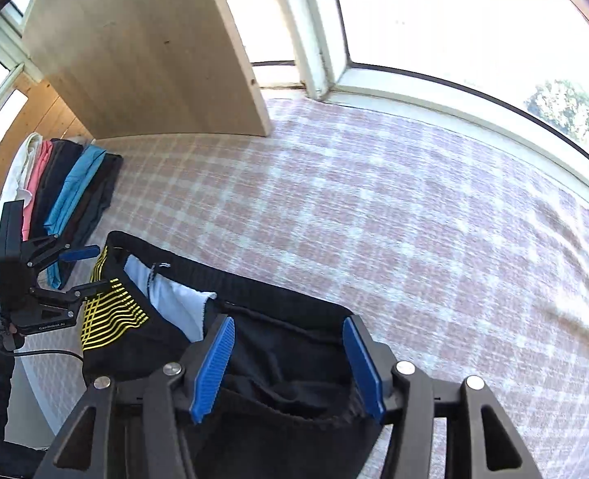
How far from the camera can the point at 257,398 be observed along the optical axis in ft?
0.52

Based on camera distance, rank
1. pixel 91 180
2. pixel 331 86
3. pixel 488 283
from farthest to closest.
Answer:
1. pixel 91 180
2. pixel 331 86
3. pixel 488 283

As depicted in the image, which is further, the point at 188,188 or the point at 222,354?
the point at 188,188

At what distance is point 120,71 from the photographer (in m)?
0.22

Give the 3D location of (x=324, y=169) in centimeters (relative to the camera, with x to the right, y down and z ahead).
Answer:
(2.8, -6.5, 22.8)

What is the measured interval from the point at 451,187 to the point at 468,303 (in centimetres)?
10.1

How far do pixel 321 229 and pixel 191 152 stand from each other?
205 mm

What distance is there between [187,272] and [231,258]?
0.04 meters

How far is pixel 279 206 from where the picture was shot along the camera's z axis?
0.744 feet

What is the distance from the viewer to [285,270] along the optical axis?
0.669 feet

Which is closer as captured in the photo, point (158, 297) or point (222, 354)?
point (222, 354)

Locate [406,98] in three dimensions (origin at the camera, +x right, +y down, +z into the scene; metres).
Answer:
(0.126, -0.159, 0.232)

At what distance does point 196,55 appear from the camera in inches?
7.09

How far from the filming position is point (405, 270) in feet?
0.59

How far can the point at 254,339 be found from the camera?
18.3cm

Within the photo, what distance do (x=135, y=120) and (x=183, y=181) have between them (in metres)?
0.19

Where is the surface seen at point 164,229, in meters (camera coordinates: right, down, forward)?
(-0.146, -0.013, 0.258)

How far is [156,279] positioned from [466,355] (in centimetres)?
28.6

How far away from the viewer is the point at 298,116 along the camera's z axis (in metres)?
0.26

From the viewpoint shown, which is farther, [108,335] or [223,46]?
[108,335]

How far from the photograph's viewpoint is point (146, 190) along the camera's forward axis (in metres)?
0.29

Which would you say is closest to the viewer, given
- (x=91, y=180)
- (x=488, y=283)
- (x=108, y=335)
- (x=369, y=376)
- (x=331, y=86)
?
(x=369, y=376)

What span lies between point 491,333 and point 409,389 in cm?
14.5
